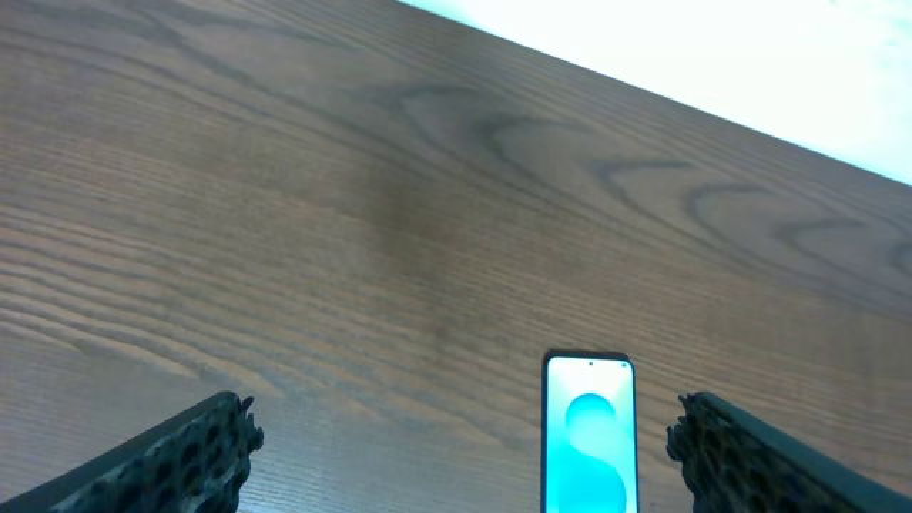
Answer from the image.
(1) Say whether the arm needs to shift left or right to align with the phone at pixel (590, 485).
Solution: From what I can see, right.
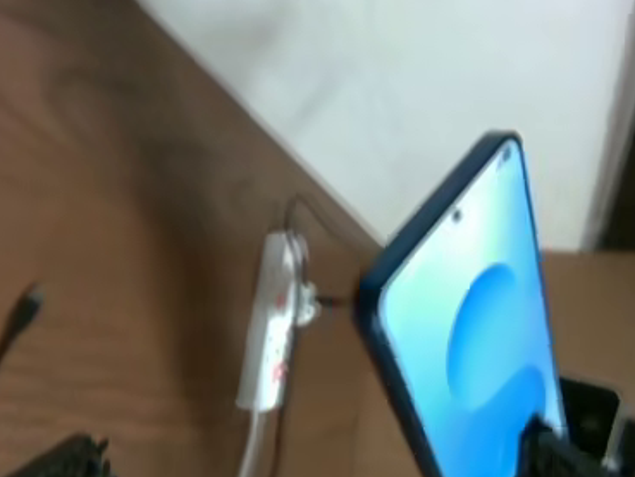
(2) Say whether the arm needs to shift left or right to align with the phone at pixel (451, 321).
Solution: From what I can see, right.
